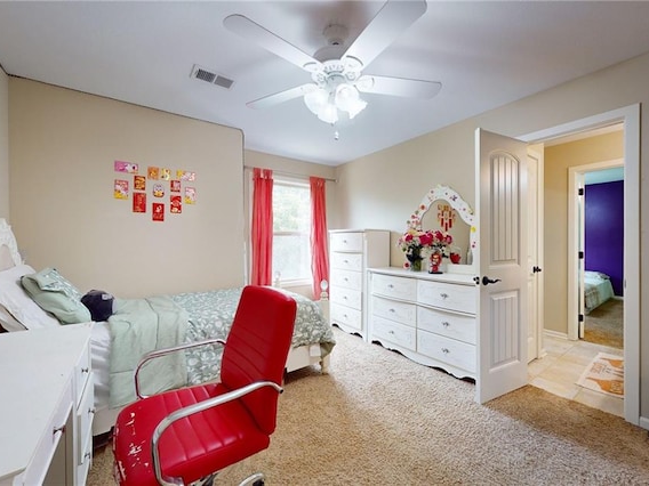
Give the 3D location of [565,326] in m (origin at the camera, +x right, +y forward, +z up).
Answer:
(3.00, 3.57, -1.05)

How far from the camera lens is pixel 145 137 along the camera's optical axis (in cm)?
279

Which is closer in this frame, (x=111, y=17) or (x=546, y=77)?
(x=111, y=17)

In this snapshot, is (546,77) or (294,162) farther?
(294,162)

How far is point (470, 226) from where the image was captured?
2.97m

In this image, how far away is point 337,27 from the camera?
163 centimetres

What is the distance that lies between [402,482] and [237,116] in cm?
328

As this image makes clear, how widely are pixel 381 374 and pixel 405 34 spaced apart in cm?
269

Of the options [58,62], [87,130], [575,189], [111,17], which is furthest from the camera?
[575,189]

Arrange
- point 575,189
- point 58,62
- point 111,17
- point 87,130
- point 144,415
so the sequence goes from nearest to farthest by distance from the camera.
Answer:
point 144,415
point 111,17
point 58,62
point 87,130
point 575,189

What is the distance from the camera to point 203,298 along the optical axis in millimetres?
2701

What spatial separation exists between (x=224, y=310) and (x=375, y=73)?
222 centimetres

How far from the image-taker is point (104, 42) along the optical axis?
1.82 metres

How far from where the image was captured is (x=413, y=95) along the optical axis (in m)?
1.83

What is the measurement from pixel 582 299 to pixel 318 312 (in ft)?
11.3

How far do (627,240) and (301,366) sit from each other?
2.62m

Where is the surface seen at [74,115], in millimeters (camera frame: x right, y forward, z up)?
(-2225, 2451, 1132)

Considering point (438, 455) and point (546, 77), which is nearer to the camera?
point (438, 455)

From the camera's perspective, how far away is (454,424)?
1950 millimetres

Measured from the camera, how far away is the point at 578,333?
3.59m

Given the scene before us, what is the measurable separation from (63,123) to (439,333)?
3897mm

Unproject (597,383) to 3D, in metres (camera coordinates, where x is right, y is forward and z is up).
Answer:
(2.38, 2.50, -1.23)

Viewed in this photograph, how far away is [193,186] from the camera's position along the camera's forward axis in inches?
122
